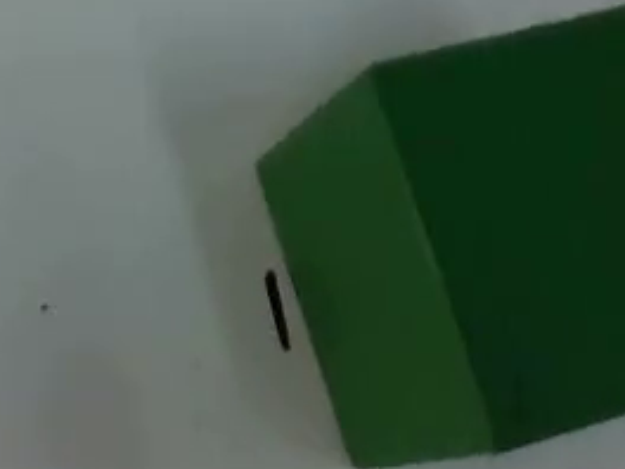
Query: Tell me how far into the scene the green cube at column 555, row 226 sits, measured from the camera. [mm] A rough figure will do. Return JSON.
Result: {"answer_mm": 183}
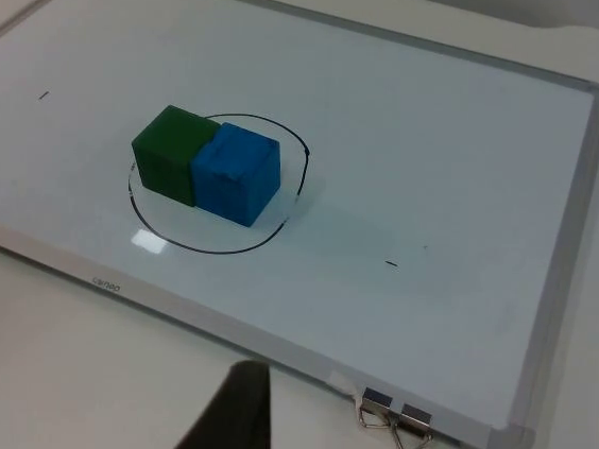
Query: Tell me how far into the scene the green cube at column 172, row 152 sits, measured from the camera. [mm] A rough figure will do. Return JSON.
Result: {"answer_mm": 480}
